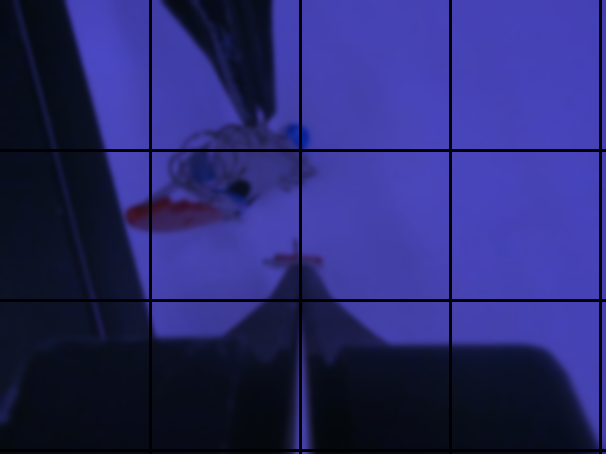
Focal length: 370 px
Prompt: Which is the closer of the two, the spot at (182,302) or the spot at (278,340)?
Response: spot at (278,340)

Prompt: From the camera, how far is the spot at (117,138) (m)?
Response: 0.283

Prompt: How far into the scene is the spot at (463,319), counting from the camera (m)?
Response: 0.317

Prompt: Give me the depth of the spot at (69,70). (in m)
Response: 0.284

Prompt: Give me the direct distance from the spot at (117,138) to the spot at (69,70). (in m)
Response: 0.066

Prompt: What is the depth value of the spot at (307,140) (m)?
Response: 0.296

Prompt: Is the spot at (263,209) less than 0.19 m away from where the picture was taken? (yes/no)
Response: No.

